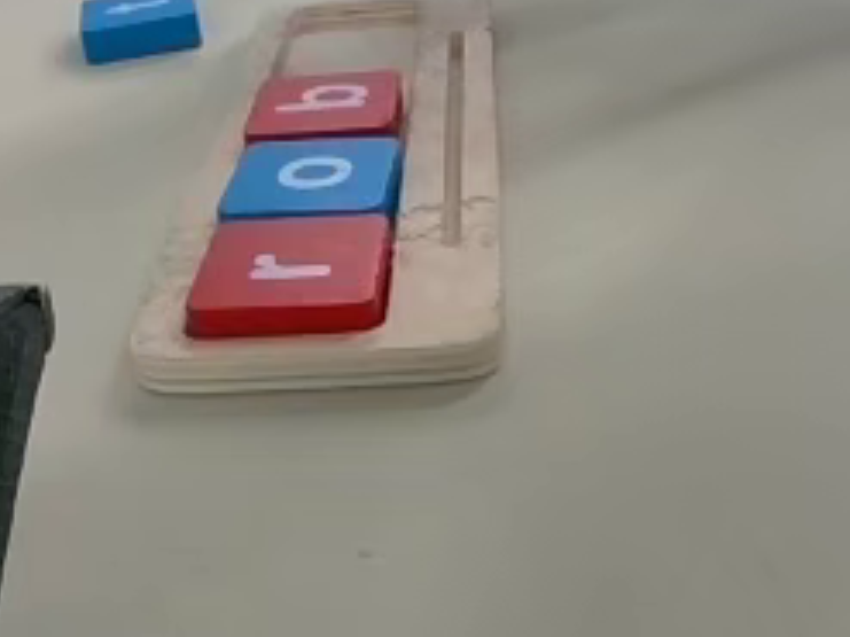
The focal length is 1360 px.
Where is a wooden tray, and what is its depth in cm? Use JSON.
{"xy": [438, 335], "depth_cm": 23.2}
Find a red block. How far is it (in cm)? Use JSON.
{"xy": [287, 277], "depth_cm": 24.0}
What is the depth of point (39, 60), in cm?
38.6
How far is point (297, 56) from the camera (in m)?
0.353
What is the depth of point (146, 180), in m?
0.314
